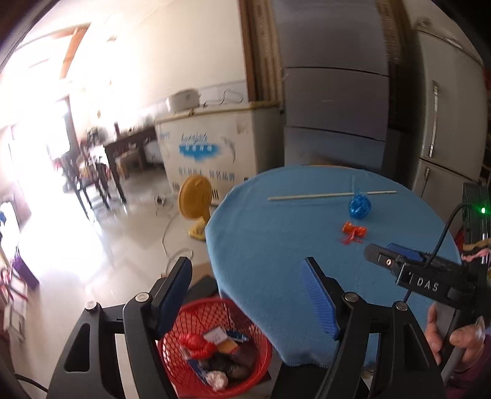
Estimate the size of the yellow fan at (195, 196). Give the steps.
Physical span ≈ 48.9 cm
Endpoints: (190, 237), (198, 174)
Span in the image = √((198 − 190)² + (237 − 174)²) = 64 px
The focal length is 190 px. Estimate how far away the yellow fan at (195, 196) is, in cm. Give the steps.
Distance = focal length × physical span ÷ span in the image = 190 × 48.9 ÷ 64 = 145.2 cm
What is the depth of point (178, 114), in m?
1.352
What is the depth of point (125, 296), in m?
1.018
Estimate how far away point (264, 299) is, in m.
0.340
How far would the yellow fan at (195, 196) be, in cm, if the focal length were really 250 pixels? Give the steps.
Distance = focal length × physical span ÷ span in the image = 250 × 48.9 ÷ 64 = 191.0 cm
